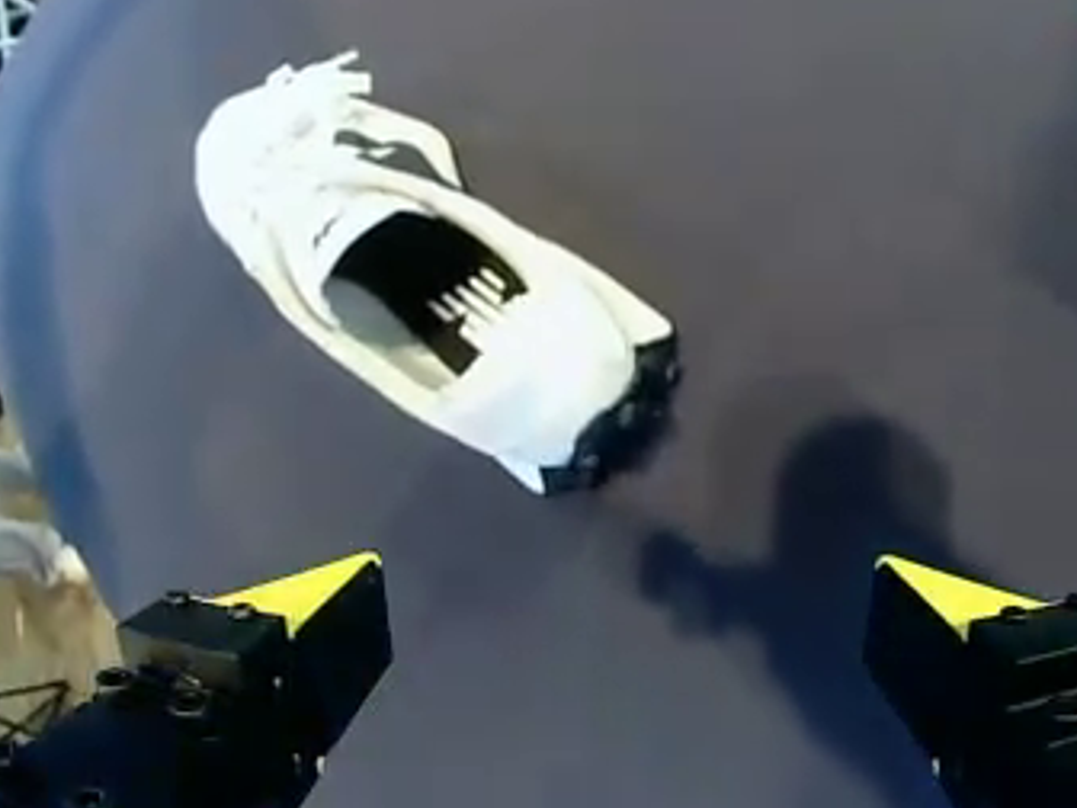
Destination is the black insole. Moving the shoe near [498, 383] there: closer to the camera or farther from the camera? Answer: farther
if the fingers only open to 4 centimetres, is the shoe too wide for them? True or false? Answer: true
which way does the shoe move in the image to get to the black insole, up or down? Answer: up
